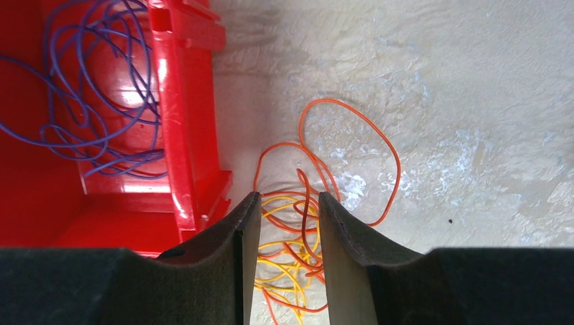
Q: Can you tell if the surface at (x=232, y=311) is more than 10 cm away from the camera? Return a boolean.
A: False
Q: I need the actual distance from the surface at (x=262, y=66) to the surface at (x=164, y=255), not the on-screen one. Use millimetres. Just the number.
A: 135
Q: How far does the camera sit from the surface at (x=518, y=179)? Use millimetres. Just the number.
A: 198
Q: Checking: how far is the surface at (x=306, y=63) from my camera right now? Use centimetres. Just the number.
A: 18.0
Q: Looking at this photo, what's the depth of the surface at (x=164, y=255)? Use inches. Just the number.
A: 3.1
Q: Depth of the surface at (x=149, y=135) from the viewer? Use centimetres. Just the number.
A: 19.5
